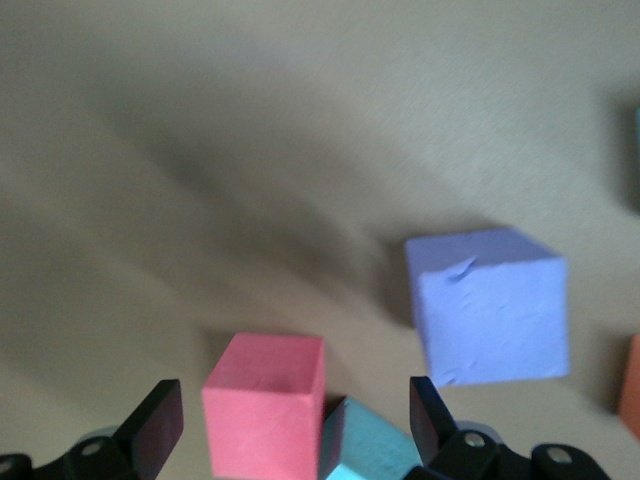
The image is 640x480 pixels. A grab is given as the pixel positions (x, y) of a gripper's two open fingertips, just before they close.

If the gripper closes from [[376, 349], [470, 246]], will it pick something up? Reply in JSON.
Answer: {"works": false, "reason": "finger_hits_object"}

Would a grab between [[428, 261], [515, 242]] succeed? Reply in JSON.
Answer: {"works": false, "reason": "too_narrow"}

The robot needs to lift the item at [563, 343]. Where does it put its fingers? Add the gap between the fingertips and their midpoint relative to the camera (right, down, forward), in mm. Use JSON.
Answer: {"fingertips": [[414, 349], [548, 236]], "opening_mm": 90, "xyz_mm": [81, 29, 201]}

